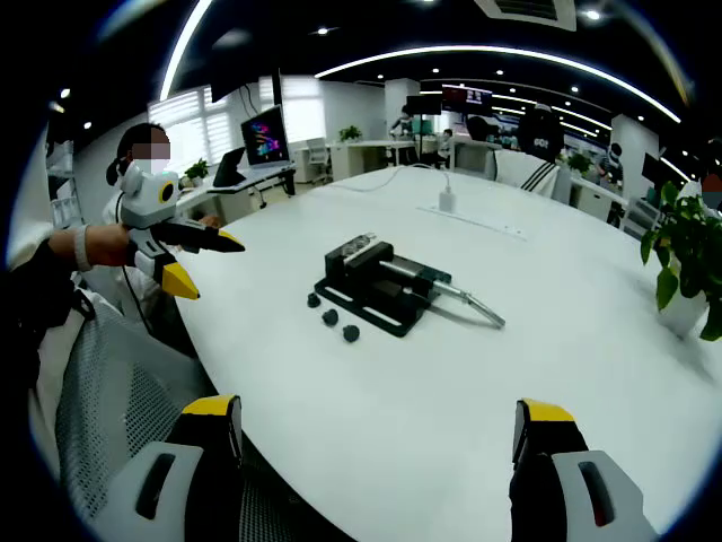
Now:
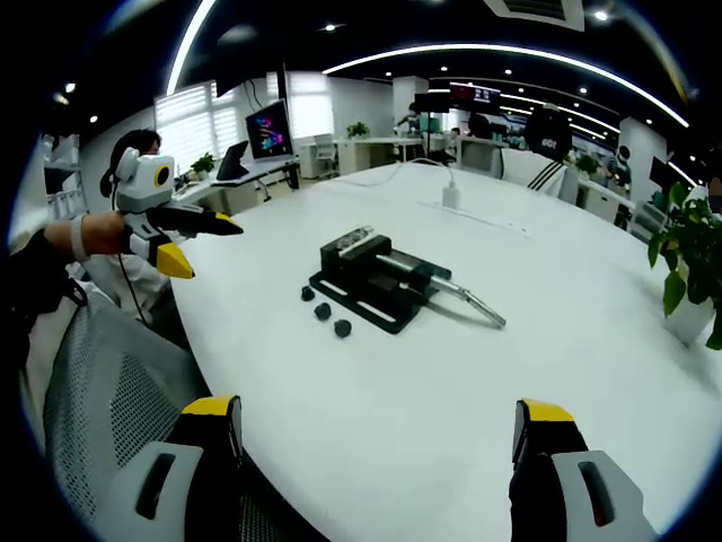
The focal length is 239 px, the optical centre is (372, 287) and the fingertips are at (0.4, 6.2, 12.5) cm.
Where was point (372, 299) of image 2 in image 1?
[378, 305]
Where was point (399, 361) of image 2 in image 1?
[404, 364]
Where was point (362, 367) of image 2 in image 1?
[367, 371]
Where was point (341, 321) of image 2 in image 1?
[349, 326]
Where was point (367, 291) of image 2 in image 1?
[372, 297]
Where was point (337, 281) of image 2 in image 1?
[343, 288]
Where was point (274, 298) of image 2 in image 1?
[280, 306]
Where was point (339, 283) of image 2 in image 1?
[344, 290]
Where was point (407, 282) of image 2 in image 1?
[411, 287]
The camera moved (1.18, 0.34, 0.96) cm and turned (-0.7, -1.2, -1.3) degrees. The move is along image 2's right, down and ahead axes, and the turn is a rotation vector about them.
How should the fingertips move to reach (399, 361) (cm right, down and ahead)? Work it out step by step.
Same point in image 1: (404, 364)
Lens distortion: small
With the camera's turn undone = (404, 364) rotated by (0.7, 1.2, 1.3) degrees = (407, 362)
Disparity in x = 407 - 399 = 8 px, too small to triangulate
Depth by eye ≈ 22.1 cm
Right of the camera ≈ 2.7 cm
Down from the camera ≈ 7.1 cm
From the fingertips = (right, down, depth) - fingertips = (2.7, 7.1, 22.1) - (0.4, 6.2, 12.5) = (2.3, 0.9, 9.6) cm
Between the fingers? no
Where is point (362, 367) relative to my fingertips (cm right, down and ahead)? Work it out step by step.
Same point in image 1: (367, 371)
Lens distortion: small
With the camera's turn undone = (367, 371) rotated by (0.7, 1.2, 1.3) degrees = (370, 368)
Disparity in x = 370 - 362 = 8 px, too small to triangulate
Depth by eye ≈ 21.8 cm
Right of the camera ≈ -0.9 cm
Down from the camera ≈ 7.6 cm
From the fingertips = (right, down, depth) - fingertips = (-0.9, 7.6, 21.8) - (0.4, 6.2, 12.5) = (-1.3, 1.4, 9.3) cm
Between the fingers? no
